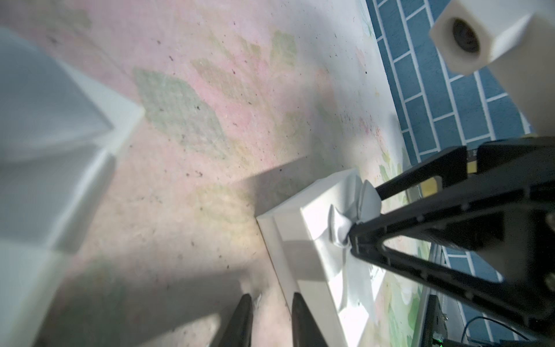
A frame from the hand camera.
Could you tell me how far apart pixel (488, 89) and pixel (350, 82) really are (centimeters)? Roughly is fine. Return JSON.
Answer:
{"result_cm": 34}
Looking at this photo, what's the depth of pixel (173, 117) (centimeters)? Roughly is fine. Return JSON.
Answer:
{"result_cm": 9}
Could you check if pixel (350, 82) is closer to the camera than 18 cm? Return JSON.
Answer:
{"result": false}
